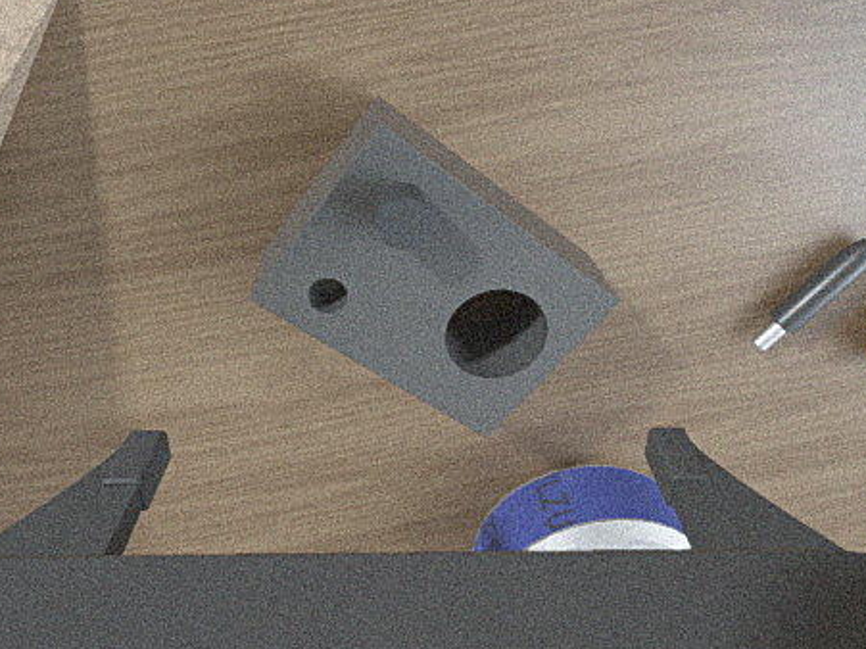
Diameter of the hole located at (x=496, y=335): 2.9 cm
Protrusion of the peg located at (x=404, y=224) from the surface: 1.1 cm
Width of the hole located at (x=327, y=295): 1.1 cm
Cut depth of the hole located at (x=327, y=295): 0.8 cm
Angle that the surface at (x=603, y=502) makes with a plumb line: 0°
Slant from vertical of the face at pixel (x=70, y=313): 90°
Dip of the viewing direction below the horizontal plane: 59°
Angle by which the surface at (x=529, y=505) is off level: 90°
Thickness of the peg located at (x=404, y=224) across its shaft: 1.3 cm
